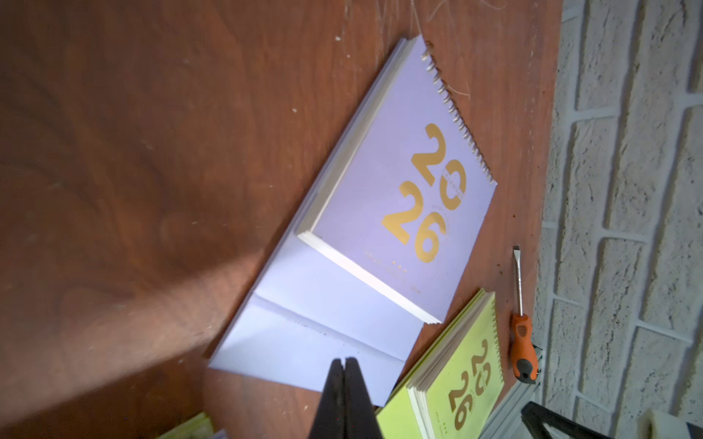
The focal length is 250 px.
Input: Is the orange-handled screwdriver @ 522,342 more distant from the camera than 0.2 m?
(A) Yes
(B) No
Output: (A) Yes
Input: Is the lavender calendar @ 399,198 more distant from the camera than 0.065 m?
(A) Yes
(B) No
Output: (A) Yes
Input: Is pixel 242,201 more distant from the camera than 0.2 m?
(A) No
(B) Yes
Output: (A) No
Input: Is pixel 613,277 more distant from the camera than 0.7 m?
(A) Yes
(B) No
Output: (B) No
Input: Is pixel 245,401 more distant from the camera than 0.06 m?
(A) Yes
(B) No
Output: (A) Yes
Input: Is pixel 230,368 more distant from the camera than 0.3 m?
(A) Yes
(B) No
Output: (B) No
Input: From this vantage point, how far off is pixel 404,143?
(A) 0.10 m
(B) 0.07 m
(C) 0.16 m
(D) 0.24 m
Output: (C) 0.16 m
